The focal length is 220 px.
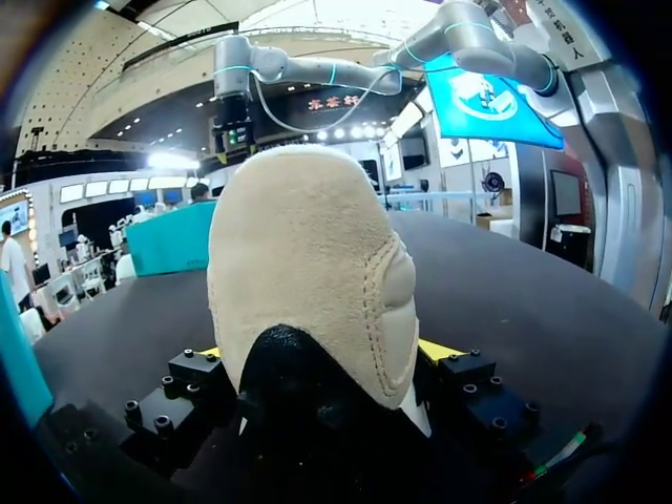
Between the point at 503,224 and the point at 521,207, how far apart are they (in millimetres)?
234

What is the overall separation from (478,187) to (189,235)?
417.5cm

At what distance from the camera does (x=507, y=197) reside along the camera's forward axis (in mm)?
2161

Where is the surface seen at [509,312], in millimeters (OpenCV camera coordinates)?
(160, 50, 151)

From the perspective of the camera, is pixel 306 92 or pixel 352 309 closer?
pixel 352 309

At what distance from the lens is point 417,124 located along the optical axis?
477.0cm

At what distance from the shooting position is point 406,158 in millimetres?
5309

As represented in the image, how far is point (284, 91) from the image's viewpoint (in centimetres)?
478.0

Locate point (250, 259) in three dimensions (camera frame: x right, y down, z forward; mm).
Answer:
(-24, 1, 60)

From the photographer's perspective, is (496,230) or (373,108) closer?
(496,230)

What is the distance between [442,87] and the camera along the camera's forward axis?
38.97 inches

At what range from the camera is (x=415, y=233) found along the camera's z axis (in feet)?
1.629

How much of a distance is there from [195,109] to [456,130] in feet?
21.296

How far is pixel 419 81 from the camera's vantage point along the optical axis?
13.414ft

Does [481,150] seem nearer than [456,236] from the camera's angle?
No

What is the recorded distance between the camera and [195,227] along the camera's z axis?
394 mm

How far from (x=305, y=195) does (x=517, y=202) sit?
2.048m

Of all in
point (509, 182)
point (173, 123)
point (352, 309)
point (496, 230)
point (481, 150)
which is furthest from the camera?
point (173, 123)

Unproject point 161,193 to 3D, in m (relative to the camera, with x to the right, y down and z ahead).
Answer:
(-4.783, -1.763, 4.595)

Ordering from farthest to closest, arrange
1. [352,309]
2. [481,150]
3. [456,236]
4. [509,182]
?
[481,150], [509,182], [456,236], [352,309]

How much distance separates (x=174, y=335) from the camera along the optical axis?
0.594 feet

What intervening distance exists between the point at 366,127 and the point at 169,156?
5.731 meters

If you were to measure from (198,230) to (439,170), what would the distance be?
538.4cm
